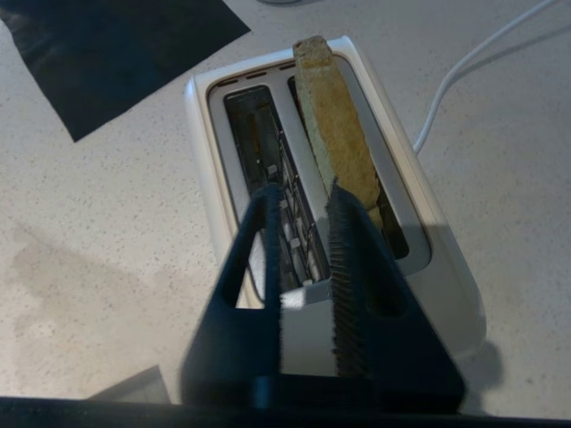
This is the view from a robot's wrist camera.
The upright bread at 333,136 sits 155 mm from the camera.
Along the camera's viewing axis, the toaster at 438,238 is 198 mm out.
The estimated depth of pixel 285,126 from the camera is 225 mm.
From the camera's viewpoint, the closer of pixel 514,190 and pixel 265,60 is pixel 265,60.
